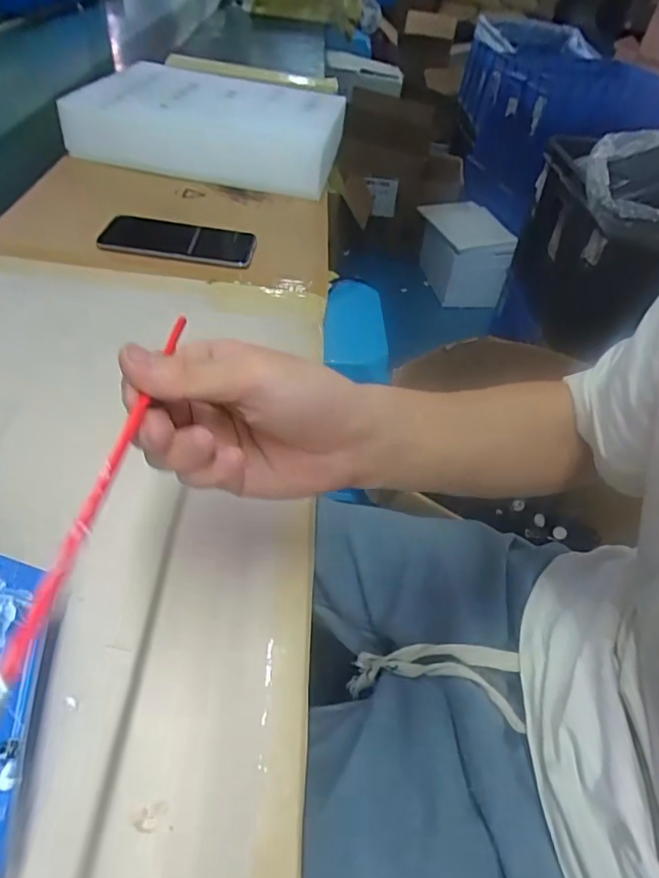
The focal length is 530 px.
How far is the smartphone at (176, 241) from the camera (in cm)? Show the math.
Edges: (102, 230), (253, 252)
Real span across the line of sight ≈ 16.3 cm
Apparent span = √((253 − 102)² + (252 − 230)²) = 153 px
Depth = focal length × real span / apparent span = 530 × 16.3 / 153 = 56.5 cm
